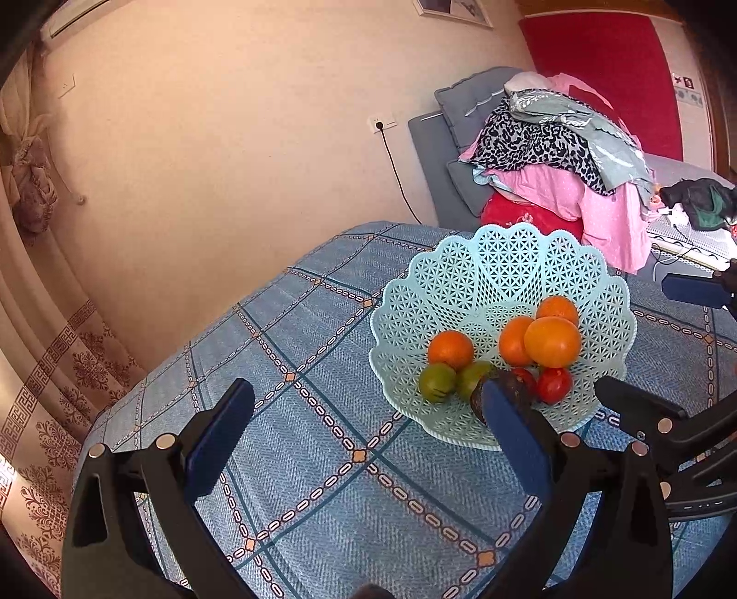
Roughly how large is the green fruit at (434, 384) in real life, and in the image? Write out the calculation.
True size ≈ 2.9 cm
Endpoints: (423, 398), (449, 366)
Size in pixels = √((449 − 423)² + (398 − 366)²) = 41 px
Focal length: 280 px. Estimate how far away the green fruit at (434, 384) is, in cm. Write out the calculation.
Depth = focal length × true size ÷ size in pixels = 280 × 2.9 ÷ 41 = 19.8 cm
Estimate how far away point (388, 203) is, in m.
1.410
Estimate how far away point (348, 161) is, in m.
1.211
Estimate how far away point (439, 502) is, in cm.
15.3
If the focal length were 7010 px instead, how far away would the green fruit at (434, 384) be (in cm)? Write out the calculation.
Depth = focal length × true size ÷ size in pixels = 7010 × 2.9 ÷ 41 = 495.8 cm
